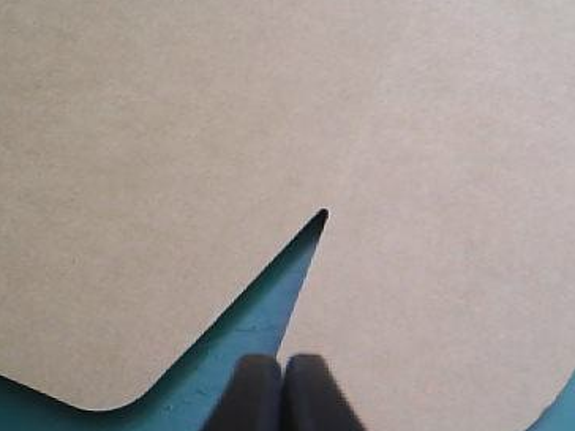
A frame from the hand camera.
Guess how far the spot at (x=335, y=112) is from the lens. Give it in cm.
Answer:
About 31.3 cm from the camera.
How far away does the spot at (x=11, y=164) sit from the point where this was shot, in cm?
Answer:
I'd say 29.1 cm.
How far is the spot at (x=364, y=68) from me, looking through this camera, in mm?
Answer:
It's 326 mm away.
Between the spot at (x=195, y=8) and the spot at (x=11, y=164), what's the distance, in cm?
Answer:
About 10.5 cm, straight-line.
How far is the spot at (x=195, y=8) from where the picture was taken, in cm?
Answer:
Roughly 33.7 cm from the viewpoint.
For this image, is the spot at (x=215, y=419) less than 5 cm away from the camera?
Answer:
nope
